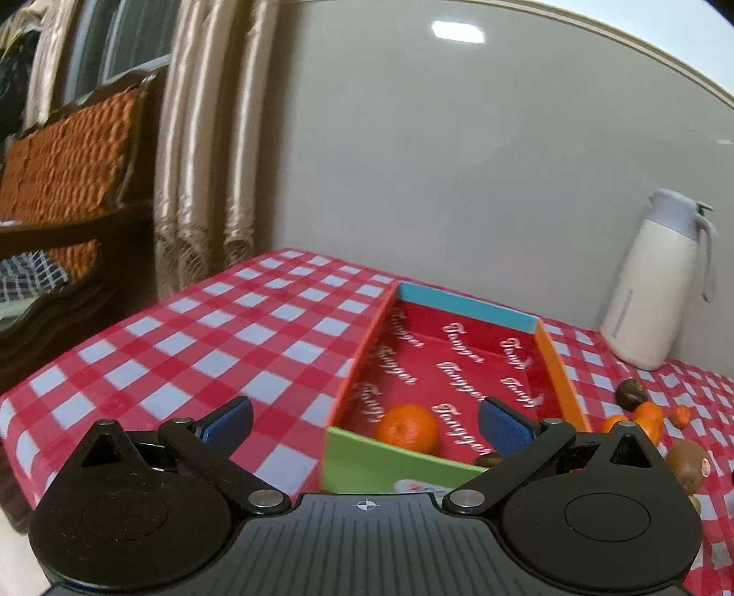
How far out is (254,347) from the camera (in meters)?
0.305

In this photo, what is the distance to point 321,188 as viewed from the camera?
0.588 m

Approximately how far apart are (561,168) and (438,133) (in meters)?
0.205

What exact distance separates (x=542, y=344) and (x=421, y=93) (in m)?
0.430

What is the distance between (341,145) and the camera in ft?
1.793

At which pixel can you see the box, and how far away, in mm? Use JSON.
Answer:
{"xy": [367, 458], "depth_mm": 159}

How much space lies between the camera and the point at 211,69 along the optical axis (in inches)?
16.65

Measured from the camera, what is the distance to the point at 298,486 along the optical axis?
0.184m

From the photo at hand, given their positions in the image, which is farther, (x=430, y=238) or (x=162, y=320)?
(x=430, y=238)

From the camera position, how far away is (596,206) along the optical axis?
43.5cm

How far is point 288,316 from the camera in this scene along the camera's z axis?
0.370 m

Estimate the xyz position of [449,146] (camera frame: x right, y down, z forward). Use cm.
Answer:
(13.3, -27.1, 48.8)

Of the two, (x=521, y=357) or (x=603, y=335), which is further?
(x=603, y=335)

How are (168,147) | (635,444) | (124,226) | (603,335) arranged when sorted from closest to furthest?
1. (635,444)
2. (603,335)
3. (168,147)
4. (124,226)

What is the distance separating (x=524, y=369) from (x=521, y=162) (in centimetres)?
32.7

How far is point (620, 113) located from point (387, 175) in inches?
16.60

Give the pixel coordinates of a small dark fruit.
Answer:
(488, 458)

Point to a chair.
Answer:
[69, 160]

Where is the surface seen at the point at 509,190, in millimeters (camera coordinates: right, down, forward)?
(226, -199, 480)

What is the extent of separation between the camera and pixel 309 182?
0.590 meters
